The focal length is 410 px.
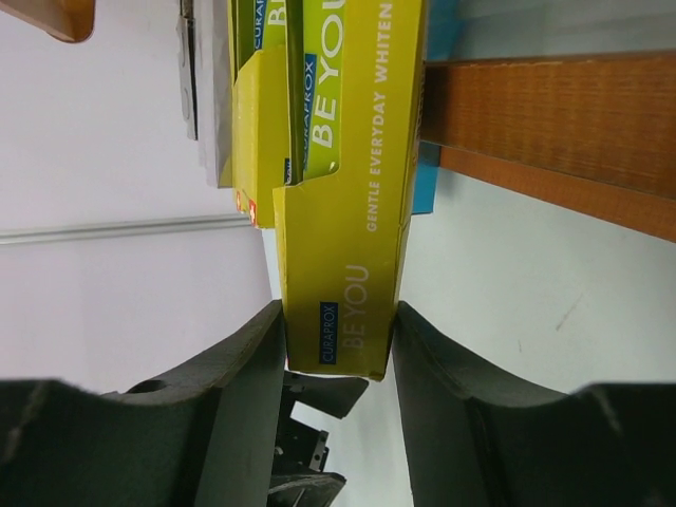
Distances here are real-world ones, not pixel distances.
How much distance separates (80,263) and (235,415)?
3.489ft

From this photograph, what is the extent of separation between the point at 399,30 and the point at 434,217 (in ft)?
0.949

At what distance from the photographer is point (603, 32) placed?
0.208m

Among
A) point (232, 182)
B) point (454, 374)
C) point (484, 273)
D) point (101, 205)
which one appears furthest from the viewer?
point (101, 205)

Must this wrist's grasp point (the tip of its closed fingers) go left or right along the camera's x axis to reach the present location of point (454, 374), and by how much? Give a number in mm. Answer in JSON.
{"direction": "right", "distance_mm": 22}

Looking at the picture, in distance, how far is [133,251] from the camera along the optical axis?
100.8 centimetres

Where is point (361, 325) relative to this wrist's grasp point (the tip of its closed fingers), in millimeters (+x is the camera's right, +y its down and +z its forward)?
(7, 4, -23)

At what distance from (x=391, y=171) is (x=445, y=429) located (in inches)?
2.44

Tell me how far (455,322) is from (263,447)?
28.3 centimetres

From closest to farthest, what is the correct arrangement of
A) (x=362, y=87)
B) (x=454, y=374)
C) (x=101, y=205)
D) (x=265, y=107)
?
(x=454, y=374), (x=362, y=87), (x=265, y=107), (x=101, y=205)

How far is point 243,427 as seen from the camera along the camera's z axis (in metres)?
0.082

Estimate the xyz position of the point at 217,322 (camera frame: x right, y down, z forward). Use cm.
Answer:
(-31.7, 16.6, 104.1)

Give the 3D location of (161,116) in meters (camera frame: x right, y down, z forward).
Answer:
(-0.276, -0.212, 0.622)

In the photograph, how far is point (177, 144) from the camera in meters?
0.708

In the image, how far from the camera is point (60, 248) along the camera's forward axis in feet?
3.107

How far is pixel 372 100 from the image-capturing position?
9.8 cm

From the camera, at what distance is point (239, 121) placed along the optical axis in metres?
0.176

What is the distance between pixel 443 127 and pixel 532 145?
1.24 inches

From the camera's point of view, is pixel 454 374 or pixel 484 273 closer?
pixel 454 374

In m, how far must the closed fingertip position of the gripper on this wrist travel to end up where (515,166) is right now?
0.164

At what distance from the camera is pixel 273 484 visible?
1.066 ft

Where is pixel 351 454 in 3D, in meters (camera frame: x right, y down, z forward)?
(0.013, 0.312, 0.647)

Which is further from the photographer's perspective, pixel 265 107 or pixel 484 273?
pixel 484 273

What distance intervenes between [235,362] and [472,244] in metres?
0.275

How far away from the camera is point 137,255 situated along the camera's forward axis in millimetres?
1011

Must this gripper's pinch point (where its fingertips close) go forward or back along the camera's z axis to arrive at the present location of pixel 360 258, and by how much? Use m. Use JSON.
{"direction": "back", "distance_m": 0.033}

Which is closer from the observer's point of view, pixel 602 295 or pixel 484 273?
pixel 602 295
